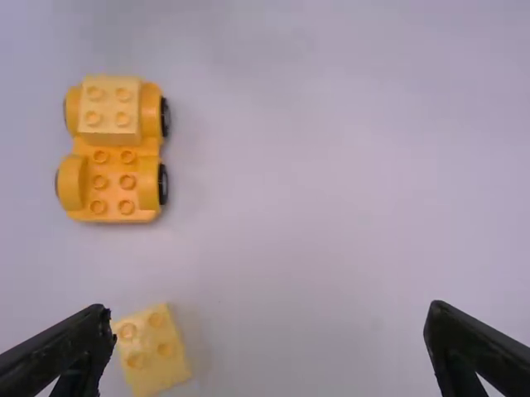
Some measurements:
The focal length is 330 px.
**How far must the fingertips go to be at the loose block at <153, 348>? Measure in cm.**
about 11.5 cm

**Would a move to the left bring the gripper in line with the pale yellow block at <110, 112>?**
yes

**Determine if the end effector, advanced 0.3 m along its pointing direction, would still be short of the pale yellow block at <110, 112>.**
no

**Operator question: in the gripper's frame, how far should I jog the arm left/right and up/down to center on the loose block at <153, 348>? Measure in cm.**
left: 6.3 cm, then down: 7.8 cm

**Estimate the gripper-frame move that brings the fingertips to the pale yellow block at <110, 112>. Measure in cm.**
left: 9.2 cm, then up: 3.8 cm, then forward: 12.1 cm

